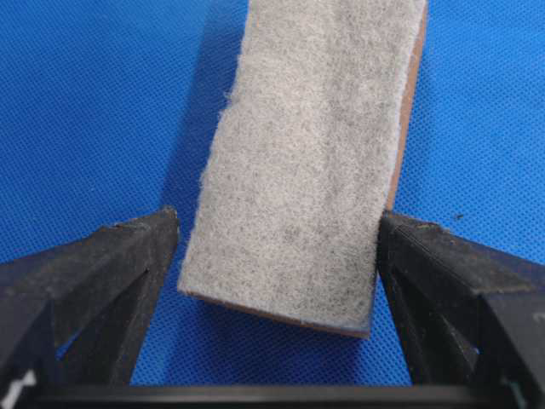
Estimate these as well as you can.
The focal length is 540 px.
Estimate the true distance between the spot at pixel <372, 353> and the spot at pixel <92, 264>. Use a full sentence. The distance separating the spot at pixel <372, 353> and the spot at pixel <92, 264> is roughly 106 millimetres.
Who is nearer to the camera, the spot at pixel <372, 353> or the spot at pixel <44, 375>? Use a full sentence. Of the spot at pixel <372, 353> and the spot at pixel <44, 375>, the shallower in depth is the spot at pixel <44, 375>.
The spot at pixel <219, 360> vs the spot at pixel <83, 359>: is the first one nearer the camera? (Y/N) N
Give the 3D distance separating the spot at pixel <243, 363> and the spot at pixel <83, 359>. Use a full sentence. From the spot at pixel <243, 363> to the spot at pixel <83, 359> it is 71 millimetres.
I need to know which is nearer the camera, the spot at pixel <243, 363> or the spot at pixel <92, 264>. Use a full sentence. For the spot at pixel <243, 363> versus the spot at pixel <92, 264>, closer to the camera is the spot at pixel <92, 264>.
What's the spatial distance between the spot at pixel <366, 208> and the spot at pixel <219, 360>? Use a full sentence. Taking depth into account, the spot at pixel <366, 208> and the spot at pixel <219, 360> are 76 millimetres apart.
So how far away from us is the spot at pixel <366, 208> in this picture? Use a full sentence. From the lens, the spot at pixel <366, 208> is about 154 millimetres away.
